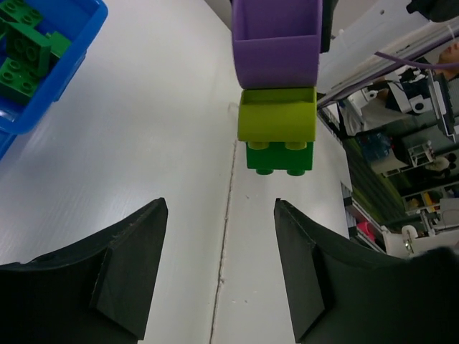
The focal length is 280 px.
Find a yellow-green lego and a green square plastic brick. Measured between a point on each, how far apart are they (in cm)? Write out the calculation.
Yellow-green lego: at (276, 115), depth ≈ 11.5 cm
Green square plastic brick: at (27, 46), depth ≈ 27.3 cm
Difference across the image ≈ 24.1 cm
Depth difference = 27.3 - 11.5 = 15.8 cm
Straight-line distance = √(difference across the image² + depth difference²) = √(24.1² + 15.8²) = 28.8 cm
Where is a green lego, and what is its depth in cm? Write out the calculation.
Location: (18, 82)
Opposite edges: (8, 98), (24, 66)
Apparent size = √((24 - 8)² + (98 - 66)²) = 36 px
Actual size ≈ 3.7 cm
Depth = focal length · actual size / apparent size = 280 · 3.7 / 36 = 28.8 cm
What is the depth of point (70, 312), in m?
0.063
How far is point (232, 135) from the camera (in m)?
0.561
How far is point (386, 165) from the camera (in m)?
4.509
